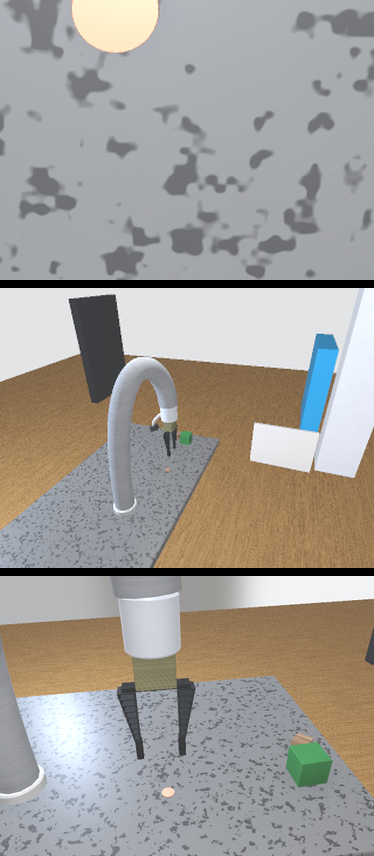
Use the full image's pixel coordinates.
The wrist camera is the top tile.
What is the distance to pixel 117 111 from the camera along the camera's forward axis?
0.211 m

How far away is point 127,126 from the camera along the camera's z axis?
0.698ft

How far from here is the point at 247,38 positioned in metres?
0.205

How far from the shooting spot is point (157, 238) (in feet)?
0.745

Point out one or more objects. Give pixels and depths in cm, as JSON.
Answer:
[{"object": "coin", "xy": [114, 8], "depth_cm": 19.8}]

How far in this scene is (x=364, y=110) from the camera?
21.4 cm

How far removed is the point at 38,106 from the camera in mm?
209
